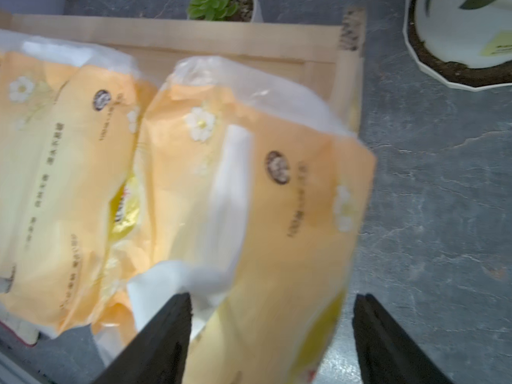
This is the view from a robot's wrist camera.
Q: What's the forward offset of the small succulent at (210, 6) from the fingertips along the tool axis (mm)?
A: 266 mm
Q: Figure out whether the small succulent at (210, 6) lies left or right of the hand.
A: left
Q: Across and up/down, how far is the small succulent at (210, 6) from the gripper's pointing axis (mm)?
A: 68 mm to the left / 106 mm up
